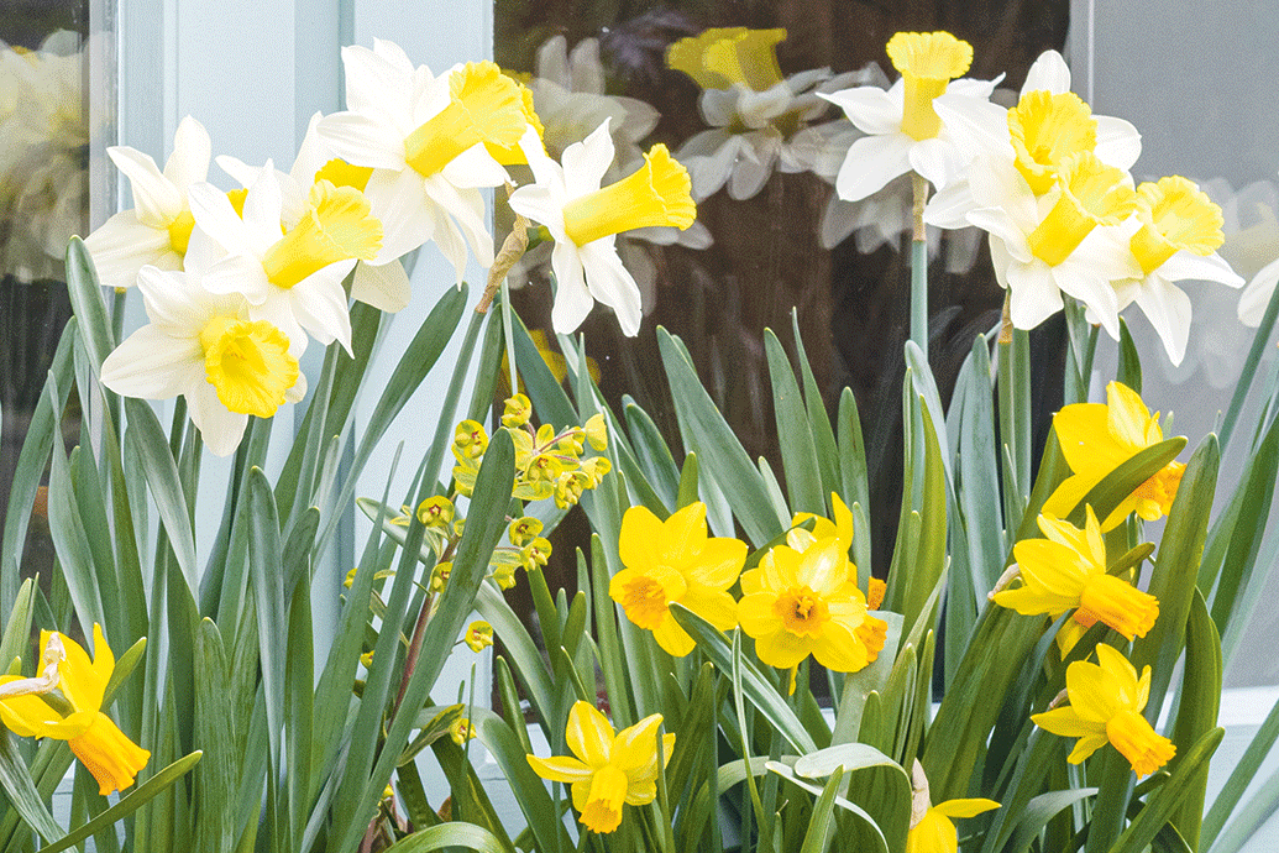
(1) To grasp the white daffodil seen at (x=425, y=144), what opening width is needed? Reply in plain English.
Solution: About 0.09 m, judging by the image.
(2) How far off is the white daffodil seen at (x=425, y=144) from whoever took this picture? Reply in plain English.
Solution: Around 1.27 m.
